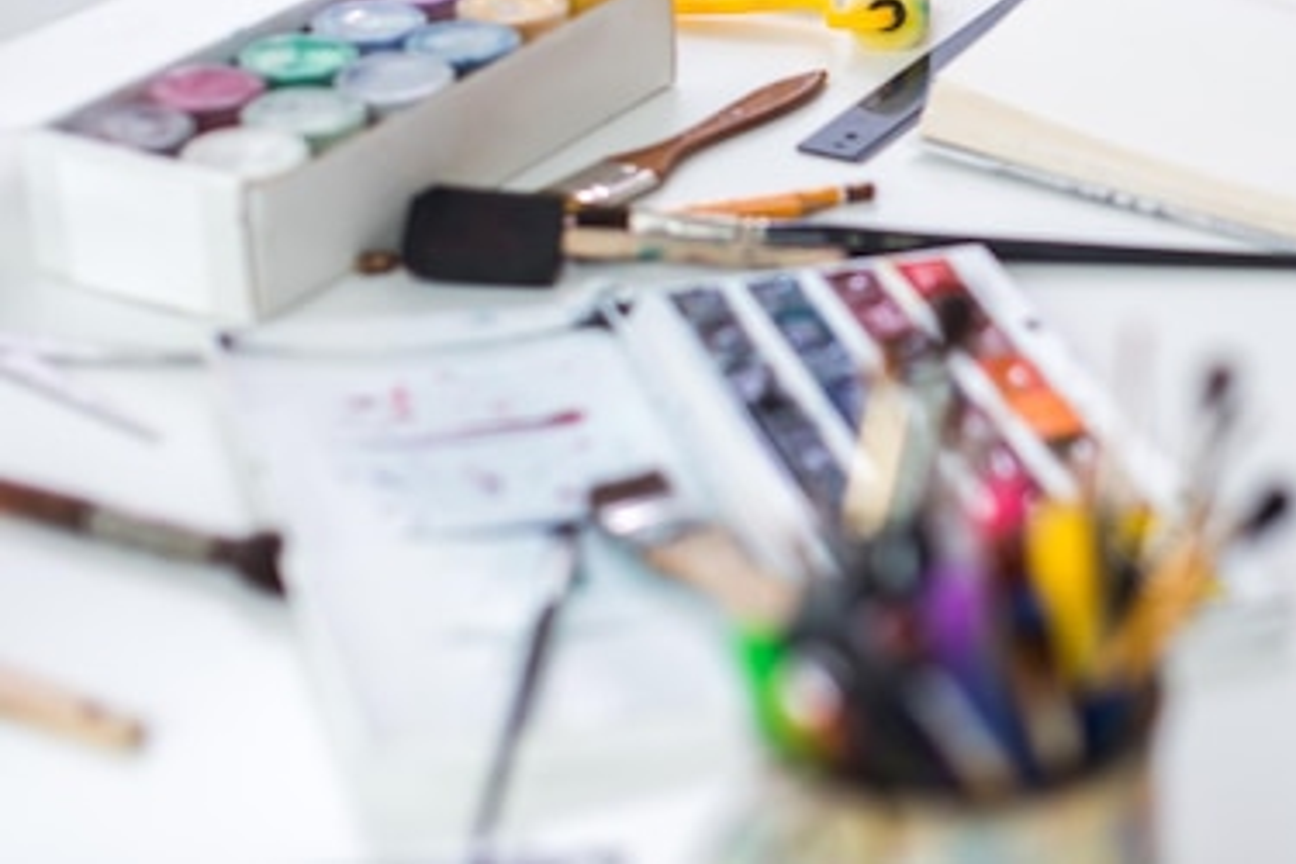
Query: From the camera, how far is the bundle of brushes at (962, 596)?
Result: Roughly 0.89 m from the viewpoint.
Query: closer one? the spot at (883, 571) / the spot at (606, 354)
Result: That's the spot at (883, 571).
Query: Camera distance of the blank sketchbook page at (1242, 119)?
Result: Depth: 1.31 m.
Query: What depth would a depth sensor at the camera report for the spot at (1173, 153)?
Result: I'd say 1.29 m.
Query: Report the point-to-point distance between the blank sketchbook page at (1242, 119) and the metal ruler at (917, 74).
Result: About 0.14 m apart.
